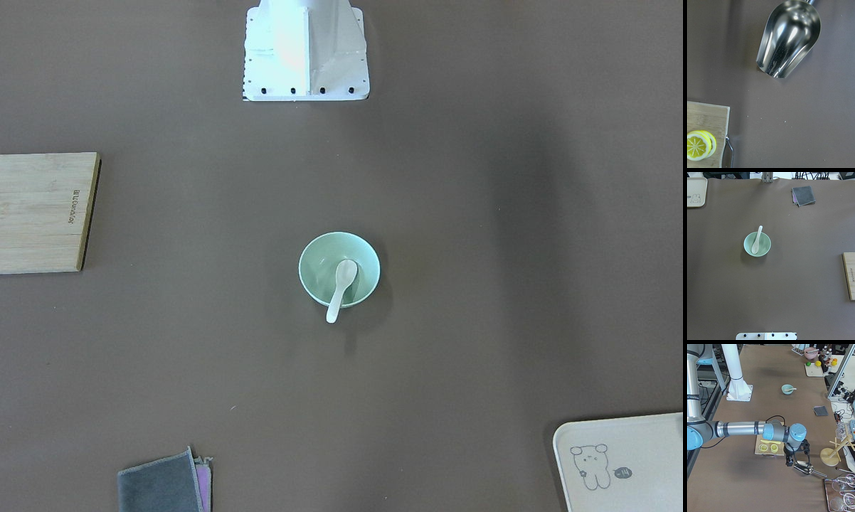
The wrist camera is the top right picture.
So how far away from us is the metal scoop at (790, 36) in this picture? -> About 0.312 m.
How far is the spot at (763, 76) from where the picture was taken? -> Around 0.340 m.
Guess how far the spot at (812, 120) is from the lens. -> Maybe 0.349 m.
